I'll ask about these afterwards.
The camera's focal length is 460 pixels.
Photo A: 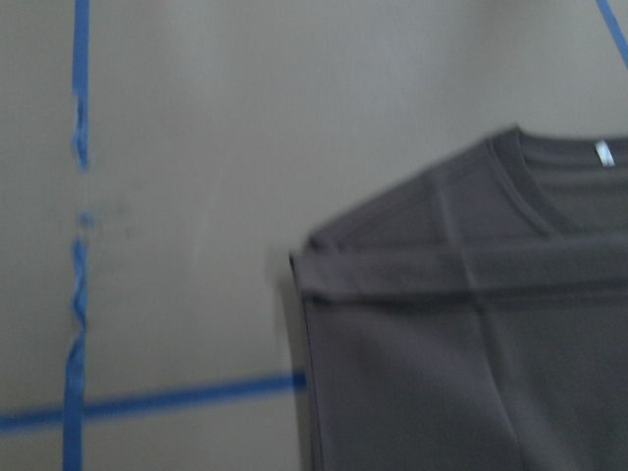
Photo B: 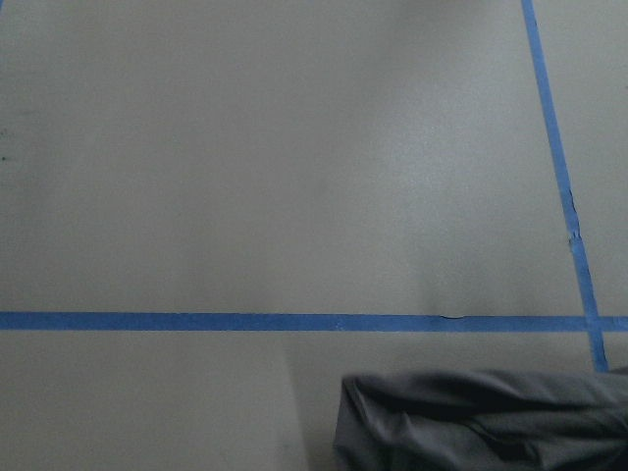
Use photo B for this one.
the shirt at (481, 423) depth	25.8 cm
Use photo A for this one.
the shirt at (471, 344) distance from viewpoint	26.1 cm
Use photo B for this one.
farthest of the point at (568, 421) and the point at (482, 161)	the point at (482, 161)
